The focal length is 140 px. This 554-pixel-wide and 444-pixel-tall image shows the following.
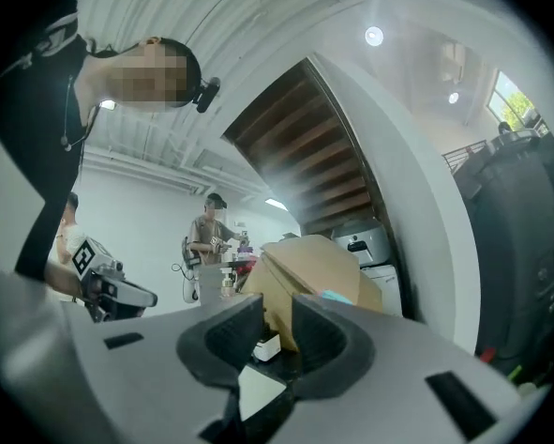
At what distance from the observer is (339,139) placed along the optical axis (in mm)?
1429

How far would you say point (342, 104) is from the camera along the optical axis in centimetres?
127.7

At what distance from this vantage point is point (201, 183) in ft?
7.364

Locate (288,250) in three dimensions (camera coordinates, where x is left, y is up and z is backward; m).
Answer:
(-0.031, -0.077, -0.382)

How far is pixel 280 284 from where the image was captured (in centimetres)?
33.3

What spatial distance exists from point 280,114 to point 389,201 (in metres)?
1.525

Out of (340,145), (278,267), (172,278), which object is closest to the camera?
(278,267)

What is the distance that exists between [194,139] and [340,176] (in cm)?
186.6

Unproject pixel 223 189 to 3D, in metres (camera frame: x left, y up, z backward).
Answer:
(1.136, 0.702, -2.880)

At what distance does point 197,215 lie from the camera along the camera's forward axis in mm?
2388

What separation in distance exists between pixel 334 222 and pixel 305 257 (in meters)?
1.987

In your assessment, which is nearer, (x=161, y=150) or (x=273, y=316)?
(x=273, y=316)

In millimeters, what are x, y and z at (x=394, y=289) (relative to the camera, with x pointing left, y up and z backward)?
(-640, -366, -596)

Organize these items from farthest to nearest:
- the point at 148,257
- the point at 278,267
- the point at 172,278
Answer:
the point at 172,278, the point at 148,257, the point at 278,267

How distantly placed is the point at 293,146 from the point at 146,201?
7.747 feet

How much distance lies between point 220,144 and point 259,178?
1.029 m

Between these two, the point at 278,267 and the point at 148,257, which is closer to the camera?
the point at 278,267

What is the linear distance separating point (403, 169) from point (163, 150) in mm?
2717

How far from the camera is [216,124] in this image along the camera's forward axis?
1.344 meters

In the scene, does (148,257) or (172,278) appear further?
(172,278)

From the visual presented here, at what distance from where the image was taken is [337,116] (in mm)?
1207

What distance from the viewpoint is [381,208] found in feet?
5.987

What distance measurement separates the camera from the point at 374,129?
68.4cm
